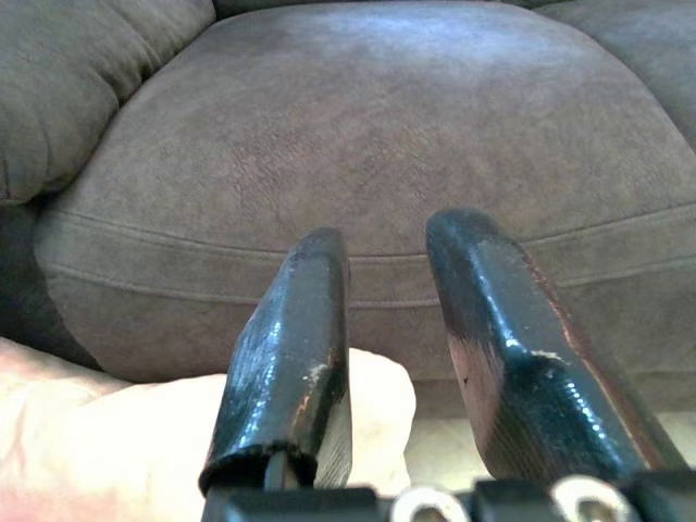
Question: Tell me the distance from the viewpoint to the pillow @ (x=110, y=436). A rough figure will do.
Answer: Around 297 mm.

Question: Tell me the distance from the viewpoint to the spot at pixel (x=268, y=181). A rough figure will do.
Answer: Around 303 mm.

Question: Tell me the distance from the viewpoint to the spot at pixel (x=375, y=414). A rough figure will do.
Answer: Around 303 mm.

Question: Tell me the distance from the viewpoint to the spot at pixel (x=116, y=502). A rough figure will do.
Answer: Around 283 mm.

